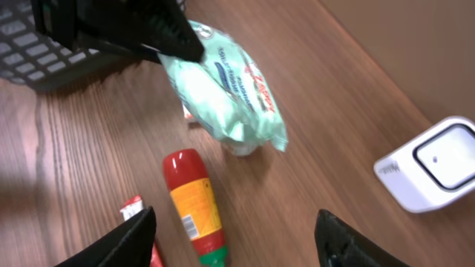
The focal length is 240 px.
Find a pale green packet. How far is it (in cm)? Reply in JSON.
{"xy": [220, 86], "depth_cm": 15.7}
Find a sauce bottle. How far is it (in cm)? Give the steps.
Location: (185, 173)
Endpoints: (179, 215), (215, 203)
Apparent size = √((215 − 179)² + (215 − 203)²) = 38 px
Real size ≈ 5.0 cm
Distance from the camera = focal length × real size ÷ apparent size = 240 × 5.0 ÷ 38 = 31.6 cm
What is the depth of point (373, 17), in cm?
45.0
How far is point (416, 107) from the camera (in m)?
0.45
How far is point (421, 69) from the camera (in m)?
0.41
